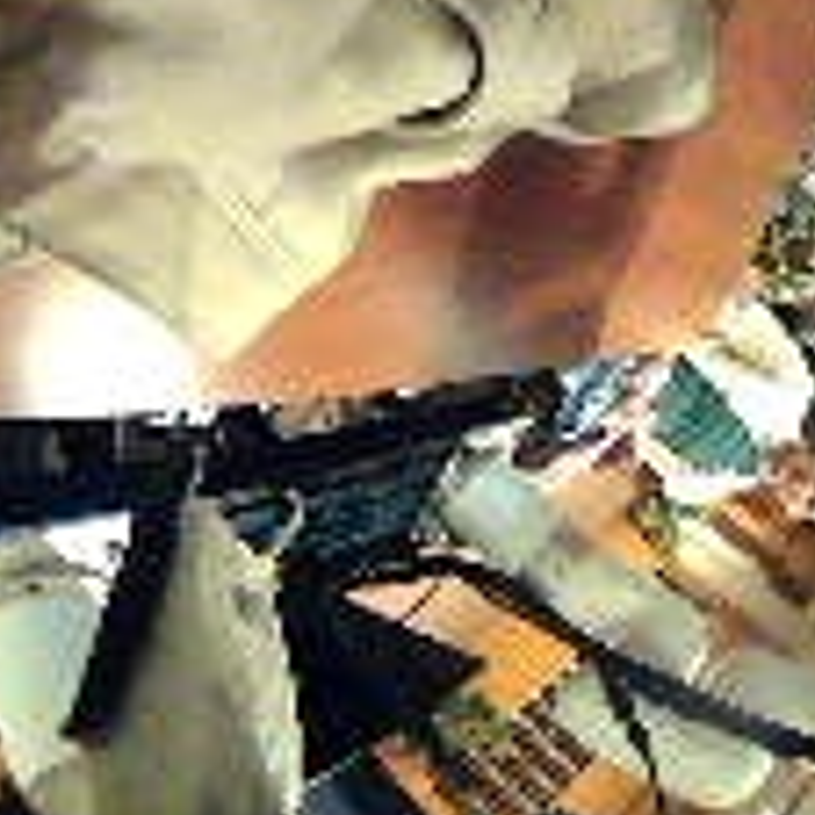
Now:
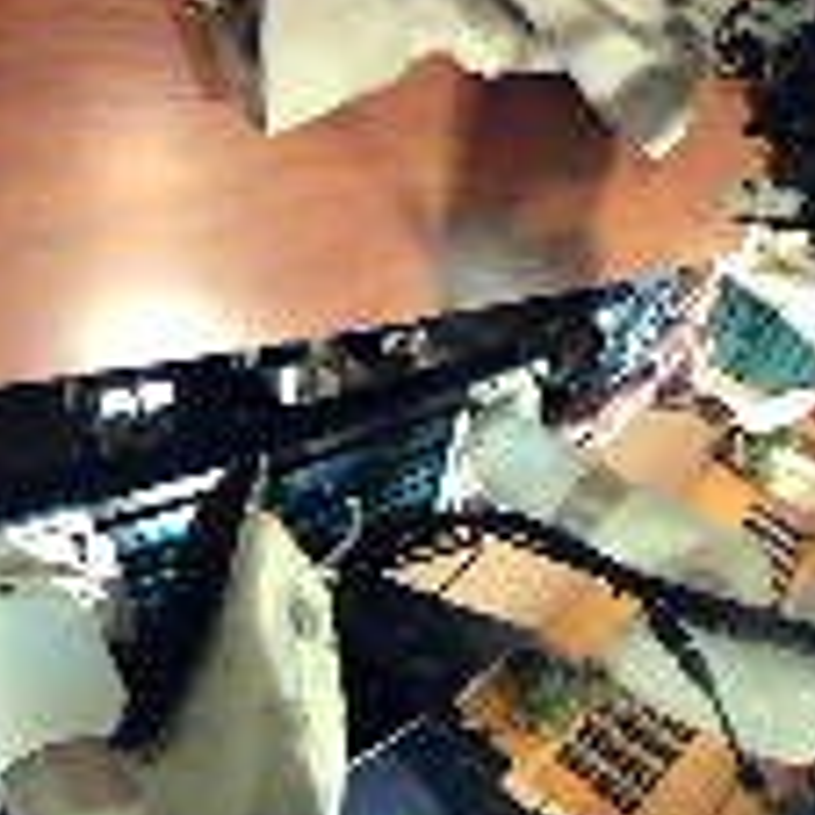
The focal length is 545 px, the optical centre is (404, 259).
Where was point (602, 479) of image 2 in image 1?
[563, 541]
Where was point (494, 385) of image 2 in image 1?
[481, 438]
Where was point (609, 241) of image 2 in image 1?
[615, 316]
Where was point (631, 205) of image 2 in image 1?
[636, 297]
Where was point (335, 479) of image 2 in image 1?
[335, 506]
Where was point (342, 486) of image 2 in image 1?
[339, 513]
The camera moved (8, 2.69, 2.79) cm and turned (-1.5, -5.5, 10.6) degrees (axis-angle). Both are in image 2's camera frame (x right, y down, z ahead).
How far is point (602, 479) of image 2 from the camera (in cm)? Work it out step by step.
Same point in image 1: (563, 541)
Lens distortion: too large to triangulate
Depth by eye ~ 46.6 cm
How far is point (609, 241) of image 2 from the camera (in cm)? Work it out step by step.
Same point in image 1: (615, 316)
Lens distortion: small
With the camera's turn undone = (615, 316) rotated by (1.5, 5.5, -10.6) degrees = (683, 257)
Disparity in x = 683 - 609 = 74 px
Pixels from centre = 683 - 404 = 279 px
Depth = (focal length * move right - pixels from centre * move ahead) / disparity = (545 * 8 - 279 * 2.79) / 74 = (4360 - 778.41) / 74 = 3581.59 / 74 = 48.4 cm
